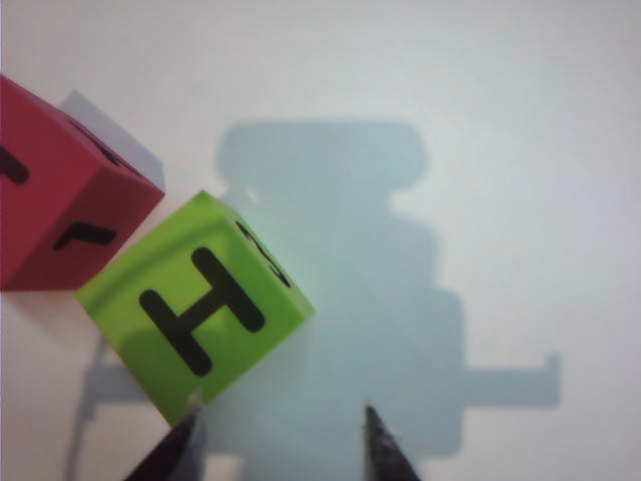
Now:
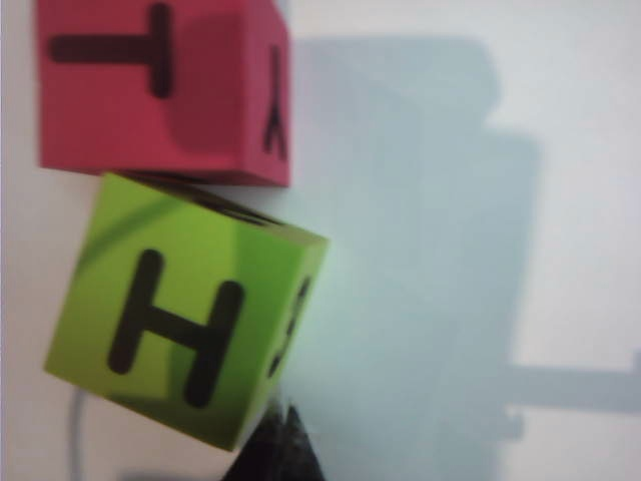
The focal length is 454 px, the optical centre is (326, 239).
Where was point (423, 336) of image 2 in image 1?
hidden
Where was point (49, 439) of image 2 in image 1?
out of view
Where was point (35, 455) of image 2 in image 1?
out of view
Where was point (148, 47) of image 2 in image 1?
out of view
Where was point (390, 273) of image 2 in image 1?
hidden
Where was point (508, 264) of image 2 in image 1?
hidden
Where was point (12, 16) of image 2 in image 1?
out of view
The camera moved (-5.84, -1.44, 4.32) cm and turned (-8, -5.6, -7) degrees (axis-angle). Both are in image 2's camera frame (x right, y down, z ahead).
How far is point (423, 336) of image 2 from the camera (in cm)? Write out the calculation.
In image 1: hidden, so can't triangulate
Depth ≈ 15.0 cm
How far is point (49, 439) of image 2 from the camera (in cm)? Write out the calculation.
In image 1: out of view, so can't triangulate
Depth ≈ 16.8 cm
